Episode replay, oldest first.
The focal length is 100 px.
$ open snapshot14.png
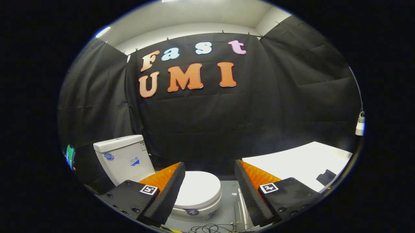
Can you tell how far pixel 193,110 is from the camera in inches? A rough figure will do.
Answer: 45
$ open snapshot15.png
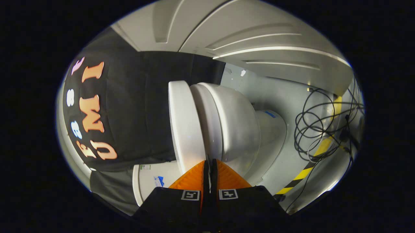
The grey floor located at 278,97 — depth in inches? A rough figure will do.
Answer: 15
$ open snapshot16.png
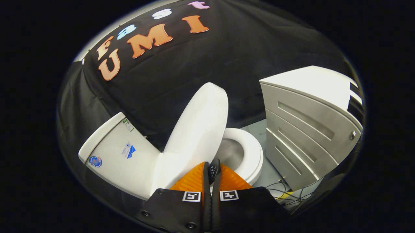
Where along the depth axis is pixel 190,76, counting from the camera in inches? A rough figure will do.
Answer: 35
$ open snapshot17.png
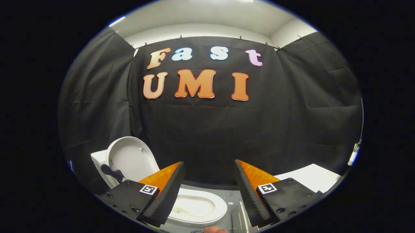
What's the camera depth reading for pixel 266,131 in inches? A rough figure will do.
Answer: 40
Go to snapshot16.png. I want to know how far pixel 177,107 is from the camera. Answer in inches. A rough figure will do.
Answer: 41
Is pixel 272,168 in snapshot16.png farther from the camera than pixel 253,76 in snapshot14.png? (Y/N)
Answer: N
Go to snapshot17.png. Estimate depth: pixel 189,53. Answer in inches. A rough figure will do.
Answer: 41
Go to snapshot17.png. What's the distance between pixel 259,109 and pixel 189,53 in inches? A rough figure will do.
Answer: 44
